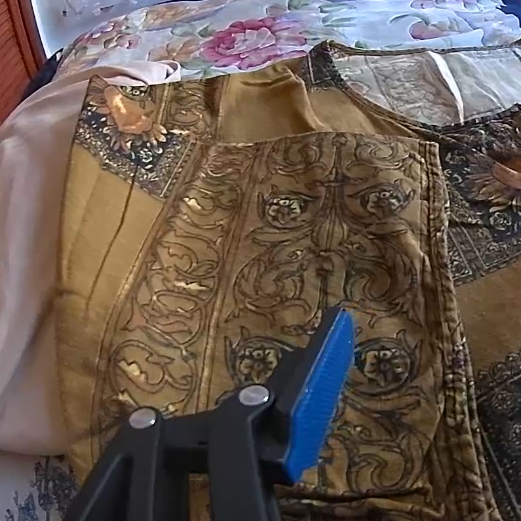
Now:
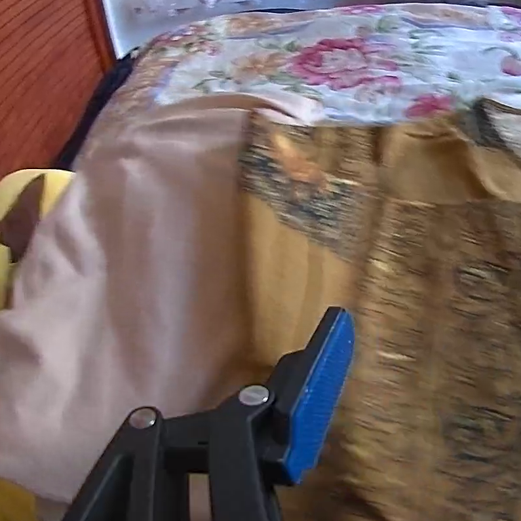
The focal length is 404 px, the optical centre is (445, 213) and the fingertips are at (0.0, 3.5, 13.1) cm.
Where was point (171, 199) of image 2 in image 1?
[29, 165]
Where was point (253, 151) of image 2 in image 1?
[88, 109]
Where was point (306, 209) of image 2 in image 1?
[130, 157]
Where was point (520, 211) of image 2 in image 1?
[338, 140]
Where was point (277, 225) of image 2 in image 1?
[100, 172]
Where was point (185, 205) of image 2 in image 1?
[37, 168]
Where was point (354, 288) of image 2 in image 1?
[163, 224]
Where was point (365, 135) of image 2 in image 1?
[200, 87]
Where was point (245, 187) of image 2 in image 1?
[76, 141]
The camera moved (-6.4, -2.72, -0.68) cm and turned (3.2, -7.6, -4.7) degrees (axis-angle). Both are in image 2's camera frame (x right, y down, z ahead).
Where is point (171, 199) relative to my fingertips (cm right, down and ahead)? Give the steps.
Match in image 1: (29, 165)
Lens distortion: too large to triangulate
Depth by eye ≈ 15.3 cm
Right of the camera ≈ -12.5 cm
Down from the camera ≈ -0.6 cm
From the fingertips = (right, down, depth) - fingertips = (-12.5, -0.6, 15.3) - (0.0, 3.5, 13.1) = (-12.5, -4.1, 2.2) cm
Would closing now pinch that exact spot? no
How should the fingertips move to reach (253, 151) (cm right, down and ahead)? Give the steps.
Match in image 1: (88, 109)
Lens distortion: too large to triangulate
Depth by eye ≈ 16.3 cm
Right of the camera ≈ -8.5 cm
Down from the camera ≈ -2.8 cm
From the fingertips = (right, down, depth) - fingertips = (-8.5, -2.8, 16.3) - (0.0, 3.5, 13.1) = (-8.5, -6.3, 3.2) cm
Would closing now pinch that exact spot? no
